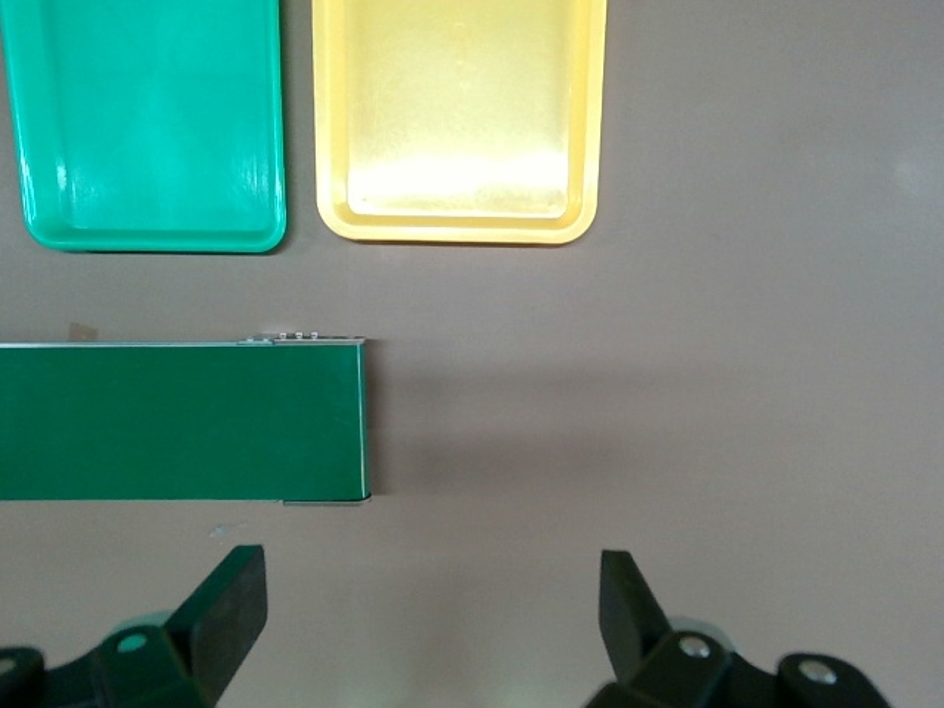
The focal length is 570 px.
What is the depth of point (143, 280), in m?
0.577
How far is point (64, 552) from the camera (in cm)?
62.5
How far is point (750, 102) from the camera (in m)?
0.547
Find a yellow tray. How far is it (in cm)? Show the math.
Pixel: (457, 106)
Edges: (316, 122), (599, 122)
Apparent size = 599 - 316 = 283 px
Real size ≈ 26.3 cm
Distance = focal length · real size / apparent size = 570 · 26.3 / 283 = 53.0 cm
